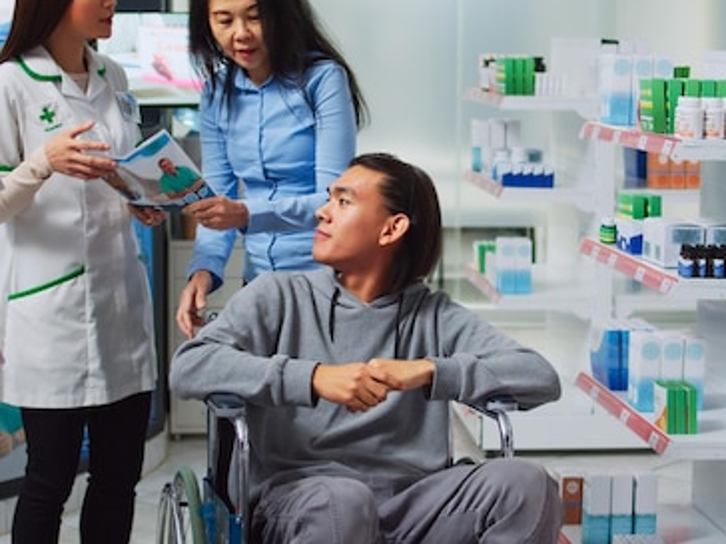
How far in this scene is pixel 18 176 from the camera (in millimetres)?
3392

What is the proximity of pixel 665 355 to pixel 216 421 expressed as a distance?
1.63 metres

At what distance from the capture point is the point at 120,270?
364cm

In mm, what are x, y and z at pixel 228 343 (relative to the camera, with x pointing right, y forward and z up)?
(-255, 3153, -136)

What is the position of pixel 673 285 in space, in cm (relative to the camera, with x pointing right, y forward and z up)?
(80, 430, -4)

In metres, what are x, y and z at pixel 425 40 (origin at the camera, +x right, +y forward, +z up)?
(0.33, 8.67, 1.20)

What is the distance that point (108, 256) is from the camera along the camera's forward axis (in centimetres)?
361

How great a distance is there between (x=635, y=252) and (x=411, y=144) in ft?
13.3

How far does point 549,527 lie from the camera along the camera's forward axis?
2968mm

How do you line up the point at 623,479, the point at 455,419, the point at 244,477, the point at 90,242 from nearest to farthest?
the point at 244,477 → the point at 90,242 → the point at 623,479 → the point at 455,419

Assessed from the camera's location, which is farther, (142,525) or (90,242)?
(142,525)

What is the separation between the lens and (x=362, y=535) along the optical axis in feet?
9.52

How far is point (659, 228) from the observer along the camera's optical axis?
452 centimetres

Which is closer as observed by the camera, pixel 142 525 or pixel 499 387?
pixel 499 387

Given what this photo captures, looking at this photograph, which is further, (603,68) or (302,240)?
(603,68)

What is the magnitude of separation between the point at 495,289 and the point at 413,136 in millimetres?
2406

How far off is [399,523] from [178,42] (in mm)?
3214

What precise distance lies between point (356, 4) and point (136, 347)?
5.21 m

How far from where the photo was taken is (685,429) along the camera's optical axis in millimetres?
4366

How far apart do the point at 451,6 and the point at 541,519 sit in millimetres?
5974

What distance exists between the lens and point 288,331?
10.6 ft

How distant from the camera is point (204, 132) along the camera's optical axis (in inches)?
153

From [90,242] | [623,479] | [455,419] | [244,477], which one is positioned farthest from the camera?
[455,419]
